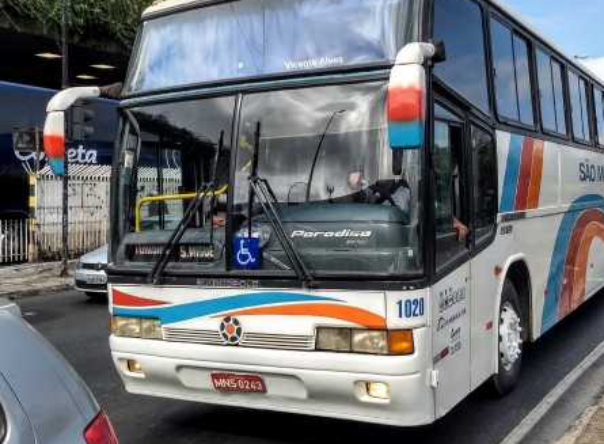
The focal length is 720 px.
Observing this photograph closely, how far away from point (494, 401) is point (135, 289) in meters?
3.21

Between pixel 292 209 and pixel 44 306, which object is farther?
pixel 44 306

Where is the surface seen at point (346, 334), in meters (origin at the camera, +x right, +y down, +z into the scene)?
(0.27, 0.68, 4.42)

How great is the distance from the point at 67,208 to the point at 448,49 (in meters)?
12.6

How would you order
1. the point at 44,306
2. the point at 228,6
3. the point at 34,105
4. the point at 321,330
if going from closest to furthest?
the point at 321,330
the point at 228,6
the point at 44,306
the point at 34,105

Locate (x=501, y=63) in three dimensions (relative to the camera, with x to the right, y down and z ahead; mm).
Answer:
(1780, -1417, 6388)

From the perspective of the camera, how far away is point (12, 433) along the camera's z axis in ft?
7.56

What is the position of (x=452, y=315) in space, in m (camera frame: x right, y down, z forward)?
(1.00, 0.62, 4.84)

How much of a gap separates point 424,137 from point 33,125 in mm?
14988

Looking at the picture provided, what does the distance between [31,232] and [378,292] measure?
46.6 feet

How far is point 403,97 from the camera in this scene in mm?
3766

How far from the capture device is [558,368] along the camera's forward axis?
728 centimetres

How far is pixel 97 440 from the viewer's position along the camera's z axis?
8.48 feet

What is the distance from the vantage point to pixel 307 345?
14.8 feet

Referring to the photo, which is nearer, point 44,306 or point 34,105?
point 44,306

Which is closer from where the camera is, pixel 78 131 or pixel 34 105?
pixel 78 131

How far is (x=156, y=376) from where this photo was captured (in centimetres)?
506

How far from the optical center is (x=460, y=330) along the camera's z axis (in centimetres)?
502

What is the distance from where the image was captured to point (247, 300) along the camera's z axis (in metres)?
4.65

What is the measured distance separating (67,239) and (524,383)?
12.0 metres

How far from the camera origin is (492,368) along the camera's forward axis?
577 cm

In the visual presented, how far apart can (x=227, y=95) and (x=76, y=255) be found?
1399 cm

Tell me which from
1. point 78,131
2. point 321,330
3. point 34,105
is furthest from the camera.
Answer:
point 34,105
